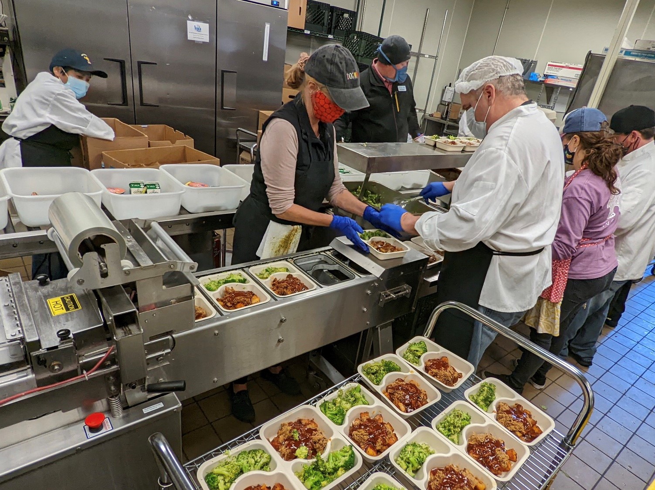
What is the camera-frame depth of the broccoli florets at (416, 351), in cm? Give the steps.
Opposite edges: (423, 341), (410, 363)
Actual size parallel to the image plane ≈ 12.2 cm
Apparent size = √((423 − 410)² + (363 − 341)²) = 26 px
Focal length ≈ 390 px
Depth = focal length × actual size ÷ apparent size = 390 × 12.2 ÷ 26 = 183.0 cm
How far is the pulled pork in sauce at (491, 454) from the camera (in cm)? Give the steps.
Opposite edges: (470, 435), (511, 468)
Actual size parallel to the image plane ≈ 19.2 cm
Apparent size = √((511 − 470)² + (468 − 435)²) = 53 px
Depth = focal length × actual size ÷ apparent size = 390 × 19.2 ÷ 53 = 141.3 cm
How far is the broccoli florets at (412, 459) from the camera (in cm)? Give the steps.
Opposite edges: (427, 444), (404, 471)
Actual size parallel to the image plane ≈ 12.1 cm
Apparent size = √((427 − 404)² + (471 − 444)²) = 35 px
Depth = focal length × actual size ÷ apparent size = 390 × 12.1 ÷ 35 = 134.8 cm
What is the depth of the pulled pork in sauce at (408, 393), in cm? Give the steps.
Opposite edges: (394, 381), (419, 407)
Actual size parallel to the image plane ≈ 15.1 cm
Apparent size = √((419 − 394)² + (407 − 381)²) = 36 px
Depth = focal length × actual size ÷ apparent size = 390 × 15.1 ÷ 36 = 163.6 cm
